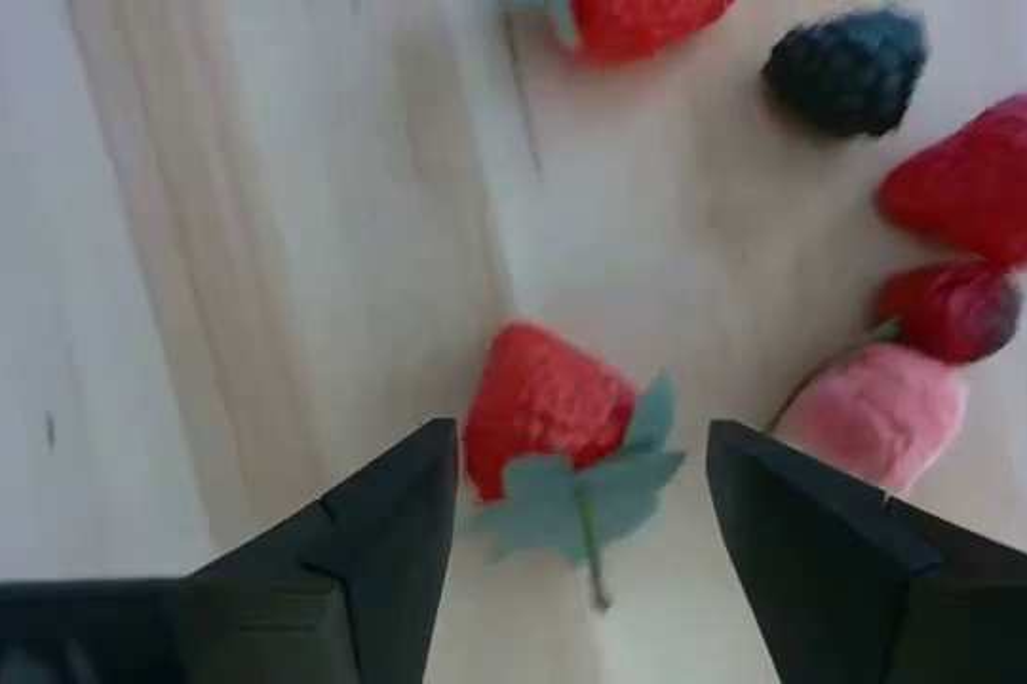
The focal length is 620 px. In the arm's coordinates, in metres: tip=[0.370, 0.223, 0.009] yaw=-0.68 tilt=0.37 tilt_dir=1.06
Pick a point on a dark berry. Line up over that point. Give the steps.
Dark berry: pixel (849, 69)
Where the gripper would land: (601, 446)
Error right in the picture: about 0.046 m
Error up in the picture: about 0.069 m
Picture right, in the arm's axes = (cos(yaw), sin(yaw)) = (cos(-0.68), sin(-0.68)) = (0.778, -0.629)
Picture up, in the arm's axes = (-sin(yaw), cos(yaw)) = (0.629, 0.778)
Move = error right * picture right + error up * picture up = 0.046 * (0.778, -0.629) + 0.069 * (0.629, 0.778) = (0.079, 0.025) m
Target = tip + move = (0.370, 0.223) + (0.079, 0.025) = (0.449, 0.248) m
Length of the move = sqrt(0.079^2 + 0.025^2) = 0.083 m
Lined up before the move (within 0.02 m)? 0.083 >= 0.02, so no
